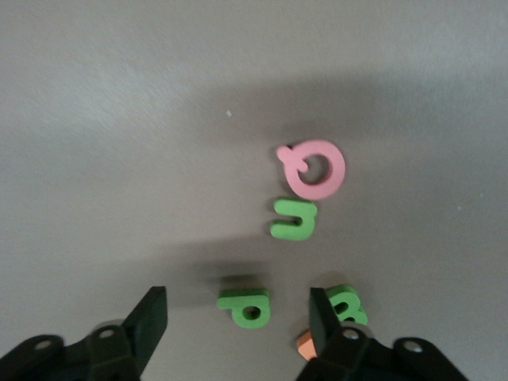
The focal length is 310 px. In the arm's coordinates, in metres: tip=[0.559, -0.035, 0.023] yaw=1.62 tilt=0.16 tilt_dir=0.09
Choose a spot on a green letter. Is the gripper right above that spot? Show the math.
Green letter: pixel (247, 306)
Going straight down, the gripper lands at: (239, 281)
Offset right in the picture ≈ 0.004 m
Offset up in the picture ≈ -0.017 m
Picture right, in the arm's axes = (cos(yaw), sin(yaw)) = (cos(1.62), sin(1.62)) = (-0.049, 0.999)
Picture up, in the arm's axes = (-sin(yaw), cos(yaw)) = (-0.999, -0.049)
Move = offset right · picture right + offset up · picture up = 0.004 · (-0.049, 0.999) + (-0.017) · (-0.999, -0.049) = (0.017, 0.005) m
Goal = tip + move = (0.559, -0.035) + (0.017, 0.005) = (0.576, -0.030) m
Distance to move = √(0.017² + 0.005²) = 0.018 m
Lined up (within 0.02 m)? 0.018 < 0.02, so yes
